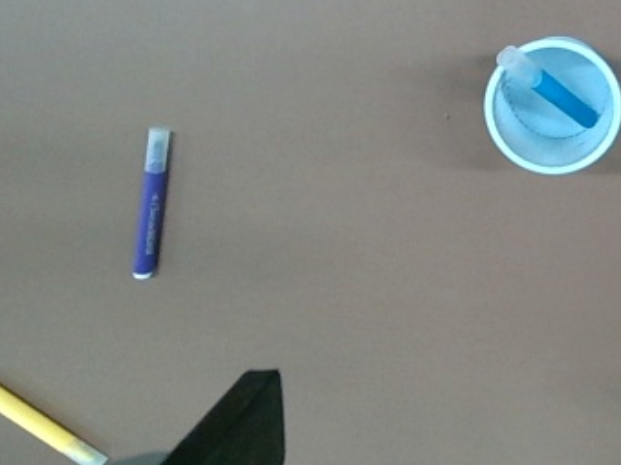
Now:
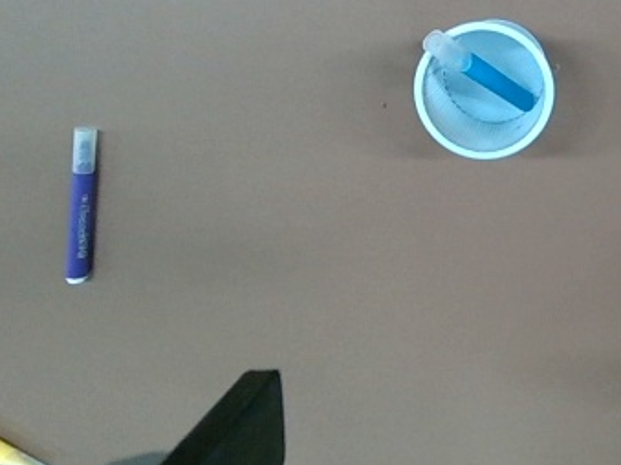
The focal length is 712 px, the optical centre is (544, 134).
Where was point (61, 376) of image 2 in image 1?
[122, 368]
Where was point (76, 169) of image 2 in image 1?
[148, 168]
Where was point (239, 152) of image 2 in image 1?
[304, 158]
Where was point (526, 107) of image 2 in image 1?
[588, 123]
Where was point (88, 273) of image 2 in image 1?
[154, 269]
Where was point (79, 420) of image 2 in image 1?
[137, 412]
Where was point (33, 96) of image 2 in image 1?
[112, 96]
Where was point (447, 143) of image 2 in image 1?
[515, 157]
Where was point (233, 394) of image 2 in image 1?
on the gripper
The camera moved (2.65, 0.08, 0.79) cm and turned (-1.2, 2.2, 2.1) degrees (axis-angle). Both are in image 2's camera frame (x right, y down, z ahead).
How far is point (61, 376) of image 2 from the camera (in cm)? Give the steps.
In image 1: (122, 368)
Lens distortion: too large to triangulate
Depth by eye ≈ 60.8 cm
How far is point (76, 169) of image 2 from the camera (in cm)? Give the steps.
In image 1: (148, 168)
Lens distortion: too large to triangulate
Depth by eye ≈ 56.0 cm
